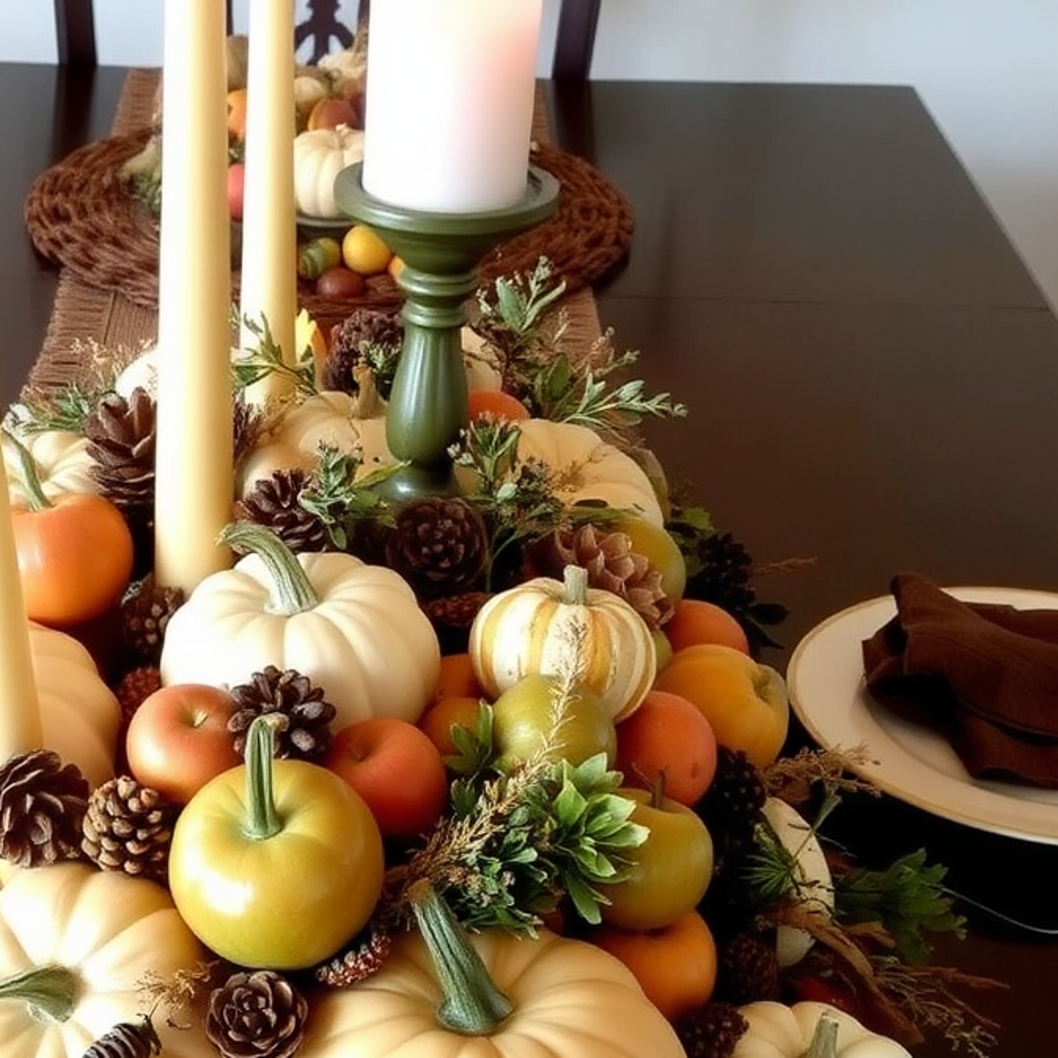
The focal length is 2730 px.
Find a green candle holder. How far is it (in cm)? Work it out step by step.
Location: (436, 316)
Endpoints: (407, 502), (448, 211)
Size in the image = sqrt((448 - 407)**2 + (502 - 211)**2) = 294 px
Real size ~ 11.1 cm
Depth = focal length * real size / size in the image = 2730 * 11.1 / 294 = 103.1 cm
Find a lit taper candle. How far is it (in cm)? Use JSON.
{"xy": [195, 148], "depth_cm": 94.0}
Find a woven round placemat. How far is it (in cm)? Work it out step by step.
Location: (128, 233)
Endpoints: (24, 219), (632, 228)
Size in the image = sqrt((632 - 24)**2 + (228 - 219)**2) = 608 px
Real size ~ 38.3 cm
Depth = focal length * real size / size in the image = 2730 * 38.3 / 608 = 172.0 cm
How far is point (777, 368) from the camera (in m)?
1.591
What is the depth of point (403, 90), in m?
0.976
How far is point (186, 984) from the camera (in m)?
0.878
